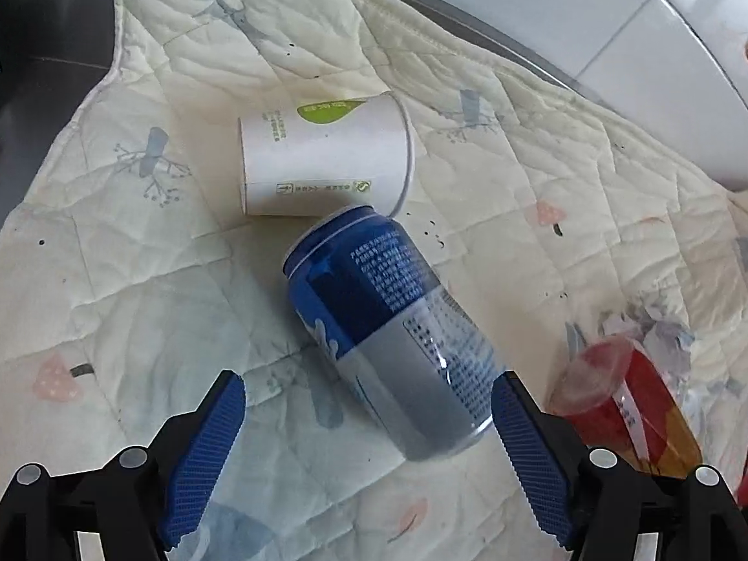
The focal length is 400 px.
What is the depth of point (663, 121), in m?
0.26
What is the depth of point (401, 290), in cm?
15.6
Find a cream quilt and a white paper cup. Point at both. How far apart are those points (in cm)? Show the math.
Cream quilt: pixel (119, 255), depth ≈ 17.1 cm
White paper cup: pixel (323, 161), depth ≈ 18.2 cm
Difference in the image plane ≈ 11.2 cm
Depth difference = 18.2 - 17.1 = 1.1 cm
Distance = √(difference in the image plane² + depth difference²) = √(11.2² + 1.1²) = 11.3 cm
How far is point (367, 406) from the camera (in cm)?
16.5
